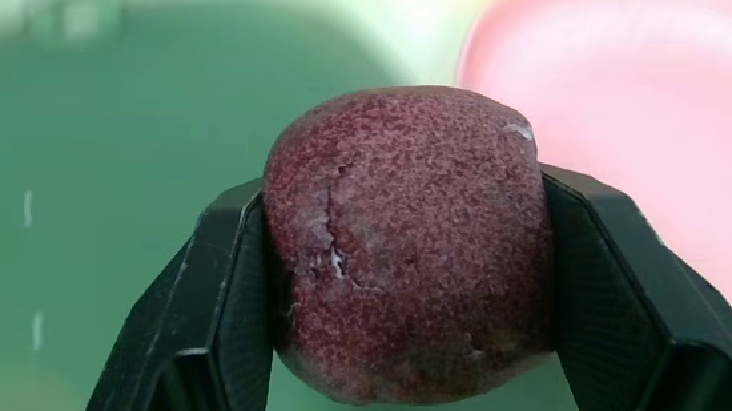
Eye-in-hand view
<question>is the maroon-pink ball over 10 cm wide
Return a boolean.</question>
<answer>False</answer>
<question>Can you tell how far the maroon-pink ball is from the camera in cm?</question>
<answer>Approx. 7.5 cm</answer>
